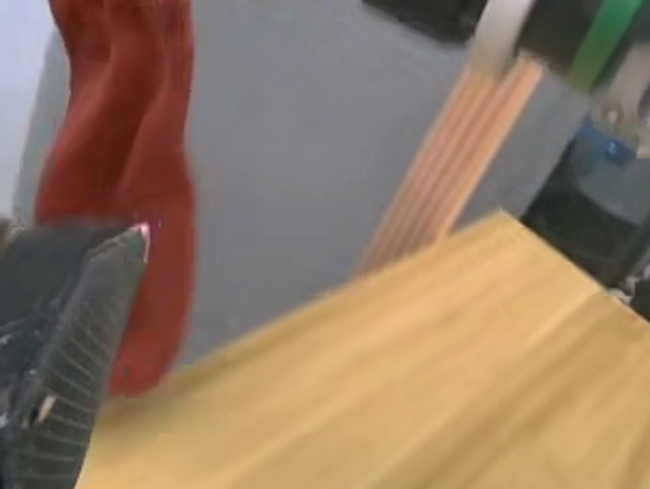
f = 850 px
Q1. quick check: the spot at pixel 39,442 or the spot at pixel 621,112 closer to cam?
A1. the spot at pixel 39,442

Q2. Checking: how far is the spot at pixel 500,232 from my camera right now in meters?
A2. 0.653 meters

Q3. depth of the spot at pixel 440,410
(Unit: meters)
A3. 0.474 meters

Q4. the depth at the spot at pixel 5,301 in meters?
A4. 0.074 meters

Q5. depth of the spot at pixel 466,312
(Unit: meters)
A5. 0.555 meters

Q6. What's the distance from my viewpoint to the spot at pixel 642,327 in meters?
A6. 0.579 meters

